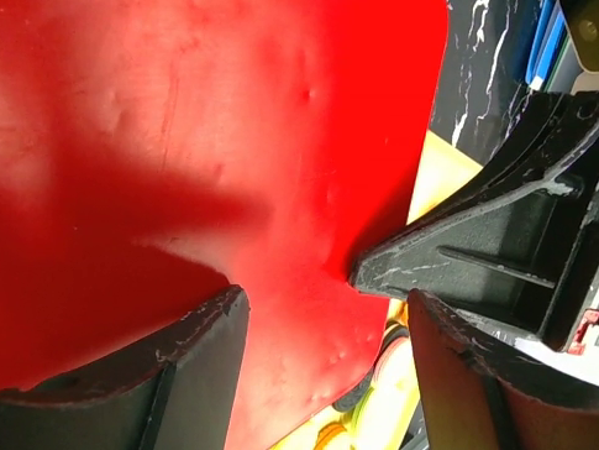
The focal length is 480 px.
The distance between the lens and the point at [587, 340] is 7 in.
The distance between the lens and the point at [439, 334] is 4 in.
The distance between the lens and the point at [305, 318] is 7 in.
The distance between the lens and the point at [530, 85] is 16 in.
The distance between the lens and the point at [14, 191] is 4 in.
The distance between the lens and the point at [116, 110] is 4 in.
